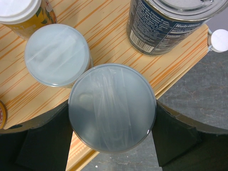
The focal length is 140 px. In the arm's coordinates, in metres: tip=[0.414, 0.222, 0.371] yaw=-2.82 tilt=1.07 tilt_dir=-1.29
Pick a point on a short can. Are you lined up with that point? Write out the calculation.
Short can: pixel (57, 53)
Going straight down, the gripper lands at: (112, 101)
Gap right in the image ≈ -0.059 m
Gap up in the image ≈ 0.049 m
Image right, in the arm's axes = (cos(yaw), sin(yaw)) = (cos(-2.82), sin(-2.82)) = (-0.949, -0.316)
Image up, in the arm's axes = (-sin(yaw), cos(yaw)) = (0.316, -0.949)
Move = gap right × image right + gap up × image up = -0.059 × (-0.949, -0.316) + 0.049 × (0.316, -0.949) = (0.071, -0.028) m
Goal = tip + move = (0.414, 0.222) + (0.071, -0.028) = (0.485, 0.194) m
Length of the move = √(0.071² + (-0.028)²) = 0.076 m
Lined up (within 0.02 m)? 0.076 ≥ 0.02, so no
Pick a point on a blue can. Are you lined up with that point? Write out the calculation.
Blue can: pixel (167, 25)
Going straight down, the gripper lands at: (112, 101)
Gap right in the image ≈ 0.045 m
Gap up in the image ≈ 0.064 m
Image right, in the arm's axes = (cos(yaw), sin(yaw)) = (cos(-2.82), sin(-2.82)) = (-0.949, -0.316)
Image up, in the arm's axes = (-sin(yaw), cos(yaw)) = (0.316, -0.949)
Move = gap right × image right + gap up × image up = 0.045 × (-0.949, -0.316) + 0.064 × (0.316, -0.949) = (-0.022, -0.075) m
Goal = tip + move = (0.414, 0.222) + (-0.022, -0.075) = (0.392, 0.147) m
Length of the move = √((-0.022)² + (-0.075)²) = 0.078 m
Lined up (within 0.02 m)? 0.078 ≥ 0.02, so no
